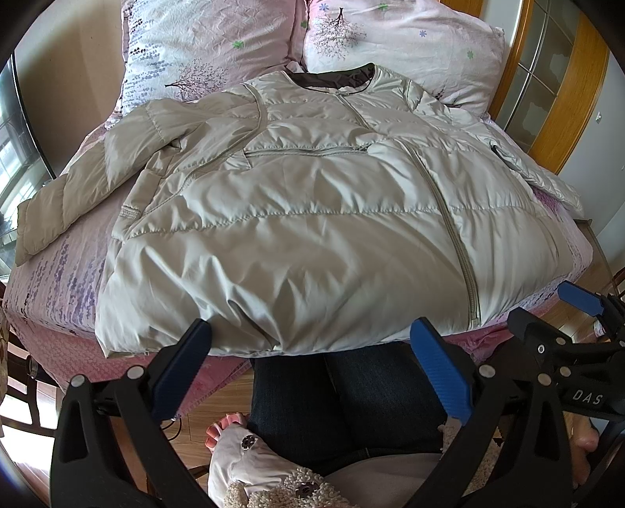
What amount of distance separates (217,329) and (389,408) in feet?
0.937

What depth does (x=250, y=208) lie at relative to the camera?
0.159 meters

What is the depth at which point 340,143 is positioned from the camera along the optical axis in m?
0.229

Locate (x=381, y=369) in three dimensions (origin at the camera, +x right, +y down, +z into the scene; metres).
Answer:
(0.106, 0.176, 0.328)

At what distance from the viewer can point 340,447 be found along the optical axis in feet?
0.772

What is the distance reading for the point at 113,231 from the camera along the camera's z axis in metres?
0.160

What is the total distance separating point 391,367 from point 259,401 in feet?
0.668

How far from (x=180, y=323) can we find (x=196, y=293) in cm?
2.0

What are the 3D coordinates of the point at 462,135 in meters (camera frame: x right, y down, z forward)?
(0.244, -0.193, 0.301)

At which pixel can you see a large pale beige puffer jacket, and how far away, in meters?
(305, 218), 0.159 meters

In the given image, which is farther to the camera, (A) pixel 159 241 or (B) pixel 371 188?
(B) pixel 371 188

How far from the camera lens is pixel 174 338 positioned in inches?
4.40

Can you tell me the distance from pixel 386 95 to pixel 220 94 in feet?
1.052

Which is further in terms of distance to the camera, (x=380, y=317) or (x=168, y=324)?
(x=380, y=317)

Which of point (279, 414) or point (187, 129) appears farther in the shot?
point (279, 414)

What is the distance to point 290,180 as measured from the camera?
0.178m

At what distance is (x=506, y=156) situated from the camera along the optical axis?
0.916 ft

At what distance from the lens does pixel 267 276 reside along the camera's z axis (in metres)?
0.123
